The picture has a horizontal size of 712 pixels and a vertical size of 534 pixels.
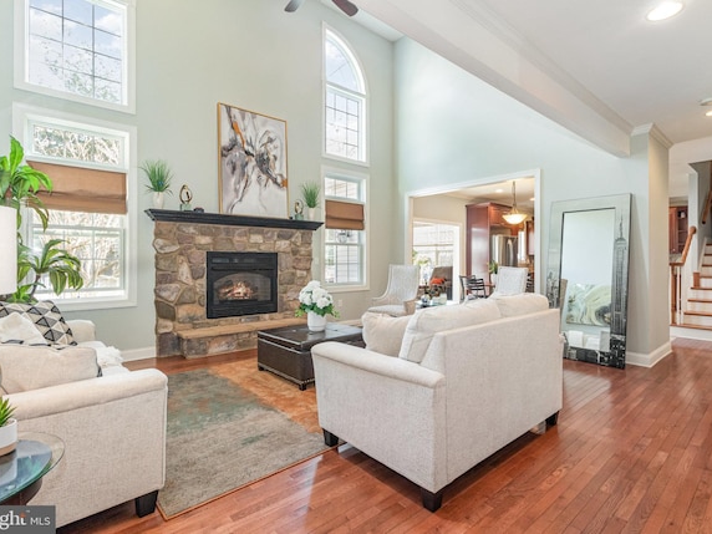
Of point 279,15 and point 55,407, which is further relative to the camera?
point 279,15

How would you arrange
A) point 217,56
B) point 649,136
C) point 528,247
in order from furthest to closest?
point 528,247, point 217,56, point 649,136

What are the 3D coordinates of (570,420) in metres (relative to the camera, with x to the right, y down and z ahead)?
(1.59, 1.13, 2.83)

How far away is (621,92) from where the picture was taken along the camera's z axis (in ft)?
11.1

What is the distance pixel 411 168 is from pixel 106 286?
16.4 ft

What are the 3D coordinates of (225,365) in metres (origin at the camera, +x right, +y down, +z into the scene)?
(-1.42, 1.07, 4.30)

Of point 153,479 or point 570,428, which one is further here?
point 570,428

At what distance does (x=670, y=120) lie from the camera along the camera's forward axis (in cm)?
405

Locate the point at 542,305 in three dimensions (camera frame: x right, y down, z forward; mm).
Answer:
(1289, 266, 2656)

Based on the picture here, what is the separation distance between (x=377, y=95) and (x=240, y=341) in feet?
16.5

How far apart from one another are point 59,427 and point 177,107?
445 cm

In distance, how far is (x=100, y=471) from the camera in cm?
164

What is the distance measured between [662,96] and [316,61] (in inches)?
190

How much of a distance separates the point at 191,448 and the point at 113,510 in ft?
1.89

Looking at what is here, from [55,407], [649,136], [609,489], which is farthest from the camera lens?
[649,136]

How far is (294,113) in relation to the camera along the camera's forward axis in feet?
20.0

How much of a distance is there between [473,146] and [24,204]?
5586mm

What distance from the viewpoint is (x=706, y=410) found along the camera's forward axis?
9.77 feet

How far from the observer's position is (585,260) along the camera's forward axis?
465cm

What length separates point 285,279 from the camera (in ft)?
19.3

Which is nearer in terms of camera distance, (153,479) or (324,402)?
(153,479)

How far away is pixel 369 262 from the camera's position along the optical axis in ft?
23.2

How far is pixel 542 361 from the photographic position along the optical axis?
2.50 metres
